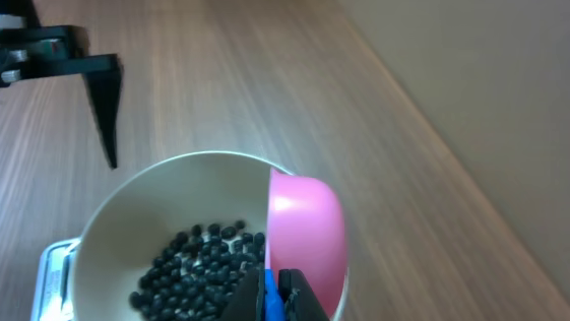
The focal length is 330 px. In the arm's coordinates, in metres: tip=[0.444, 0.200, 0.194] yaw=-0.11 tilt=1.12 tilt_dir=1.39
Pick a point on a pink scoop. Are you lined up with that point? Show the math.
Pink scoop: pixel (307, 246)
Spot straight below the gripper: below the picture
Offset right in the picture: about 0.013 m
Offset up in the picture: about 0.020 m
Picture right, in the arm's axes = (cos(yaw), sin(yaw)) = (cos(-0.11), sin(-0.11)) = (0.994, -0.110)
Picture up, in the arm's axes = (-sin(yaw), cos(yaw)) = (0.110, 0.994)
Move = offset right * picture right + offset up * picture up = 0.013 * (0.994, -0.110) + 0.020 * (0.110, 0.994) = (0.015, 0.018) m
New position = tip + move = (0.444, 0.200) + (0.015, 0.018) = (0.459, 0.218) m
Distance to move = sqrt(0.015^2 + 0.018^2) = 0.023 m
Lined up (within 0.02 m)? 0.023 >= 0.02, so no
